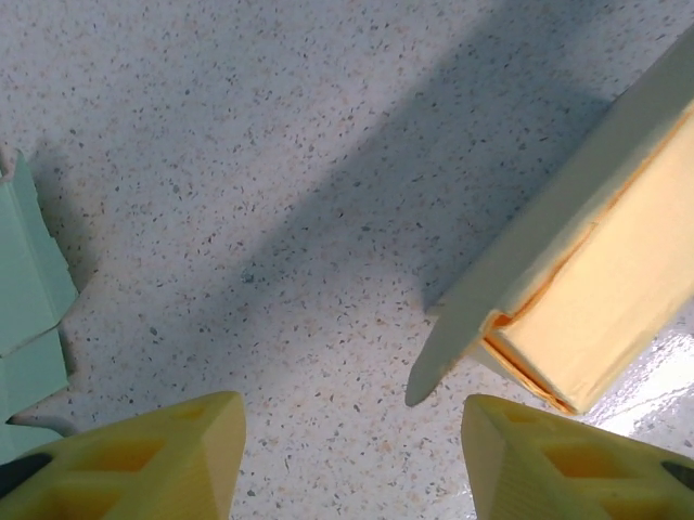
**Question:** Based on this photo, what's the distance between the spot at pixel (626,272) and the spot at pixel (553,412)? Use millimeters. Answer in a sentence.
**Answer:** The distance of the spot at pixel (626,272) from the spot at pixel (553,412) is about 120 millimeters.

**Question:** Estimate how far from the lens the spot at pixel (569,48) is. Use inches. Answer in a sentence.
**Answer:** Seen from the camera, the spot at pixel (569,48) lies at a depth of 9.3 inches.

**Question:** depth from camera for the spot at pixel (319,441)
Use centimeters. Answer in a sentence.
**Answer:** The spot at pixel (319,441) has a depth from the camera of 22.4 centimeters.

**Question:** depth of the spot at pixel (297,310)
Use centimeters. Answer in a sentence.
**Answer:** In this image, the depth of the spot at pixel (297,310) is roughly 23.5 centimeters.

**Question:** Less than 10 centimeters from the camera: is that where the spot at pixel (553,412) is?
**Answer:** no

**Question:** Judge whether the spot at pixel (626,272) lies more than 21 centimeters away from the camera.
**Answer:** no

